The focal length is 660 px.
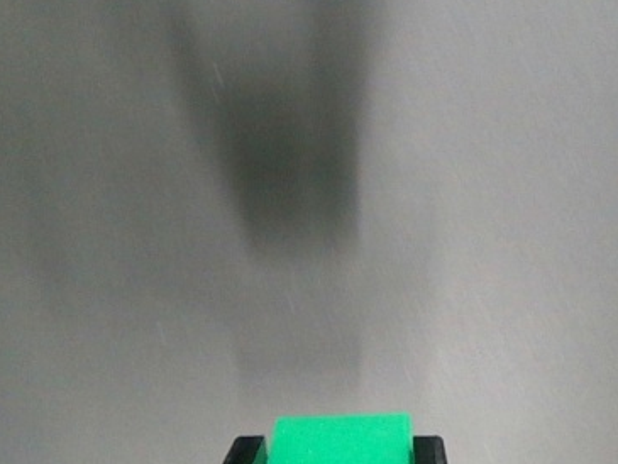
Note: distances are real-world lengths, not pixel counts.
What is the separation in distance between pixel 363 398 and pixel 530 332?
6.5 cm

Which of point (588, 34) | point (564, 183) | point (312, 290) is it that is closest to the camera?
point (588, 34)

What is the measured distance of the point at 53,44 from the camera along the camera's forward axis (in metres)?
0.185

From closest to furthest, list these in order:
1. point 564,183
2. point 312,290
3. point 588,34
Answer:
point 588,34
point 564,183
point 312,290

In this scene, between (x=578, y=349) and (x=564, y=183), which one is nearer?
(x=564, y=183)

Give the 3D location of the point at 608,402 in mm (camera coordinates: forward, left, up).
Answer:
(233, -112, -64)

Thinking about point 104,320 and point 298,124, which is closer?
point 298,124

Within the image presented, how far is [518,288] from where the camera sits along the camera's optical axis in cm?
21.2

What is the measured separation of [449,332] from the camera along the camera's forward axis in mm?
222

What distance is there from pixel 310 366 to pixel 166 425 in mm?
61

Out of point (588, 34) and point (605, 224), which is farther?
point (605, 224)

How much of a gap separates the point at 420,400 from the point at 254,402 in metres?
0.061

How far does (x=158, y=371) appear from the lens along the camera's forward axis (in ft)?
0.774

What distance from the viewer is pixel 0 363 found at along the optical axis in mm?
238

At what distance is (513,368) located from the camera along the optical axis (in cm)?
22.7

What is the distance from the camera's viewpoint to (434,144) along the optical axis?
0.626 ft

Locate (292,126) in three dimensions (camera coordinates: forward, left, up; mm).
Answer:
(191, 4, 30)

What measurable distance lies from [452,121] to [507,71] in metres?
0.020

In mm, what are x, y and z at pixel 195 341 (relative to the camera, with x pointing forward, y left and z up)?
(229, 38, -38)

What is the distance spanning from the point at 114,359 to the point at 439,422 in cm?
11.9

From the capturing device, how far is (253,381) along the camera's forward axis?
0.775 feet

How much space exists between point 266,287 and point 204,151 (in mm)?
49

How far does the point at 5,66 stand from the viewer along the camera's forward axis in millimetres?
188
